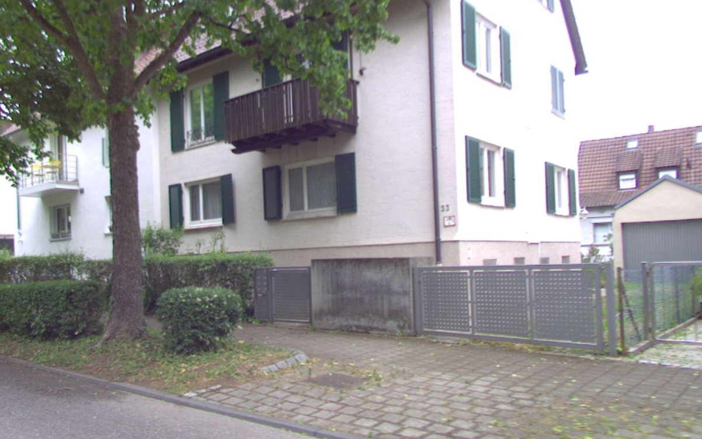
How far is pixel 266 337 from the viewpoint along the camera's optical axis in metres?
9.42

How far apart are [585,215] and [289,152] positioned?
988 centimetres

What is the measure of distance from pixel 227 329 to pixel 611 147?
3830cm

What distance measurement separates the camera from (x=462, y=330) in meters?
8.99

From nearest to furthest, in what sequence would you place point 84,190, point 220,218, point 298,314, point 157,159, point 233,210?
point 298,314 < point 233,210 < point 220,218 < point 157,159 < point 84,190

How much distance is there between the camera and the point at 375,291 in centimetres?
980

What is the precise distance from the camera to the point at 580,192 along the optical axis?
19.2 m

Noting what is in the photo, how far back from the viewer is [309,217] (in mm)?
14532

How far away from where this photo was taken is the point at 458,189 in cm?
1221

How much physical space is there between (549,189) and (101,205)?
14.3 metres

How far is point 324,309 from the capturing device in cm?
1039

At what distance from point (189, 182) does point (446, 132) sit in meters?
8.22

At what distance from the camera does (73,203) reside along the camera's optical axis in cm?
2067

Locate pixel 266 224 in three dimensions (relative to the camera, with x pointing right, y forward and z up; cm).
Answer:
(-226, 1527, -11)

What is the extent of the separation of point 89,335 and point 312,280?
4047mm

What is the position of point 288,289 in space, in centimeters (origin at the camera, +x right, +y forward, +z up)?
(-120, 1099, -129)

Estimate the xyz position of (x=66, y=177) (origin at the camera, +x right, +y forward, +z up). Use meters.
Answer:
(-10.99, 21.50, 1.59)

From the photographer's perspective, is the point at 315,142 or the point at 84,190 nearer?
the point at 315,142

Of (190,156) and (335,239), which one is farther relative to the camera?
(190,156)

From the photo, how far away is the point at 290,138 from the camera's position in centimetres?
1338

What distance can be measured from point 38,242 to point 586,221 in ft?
65.9

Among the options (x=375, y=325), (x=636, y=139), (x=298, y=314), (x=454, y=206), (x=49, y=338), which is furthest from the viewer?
(x=636, y=139)
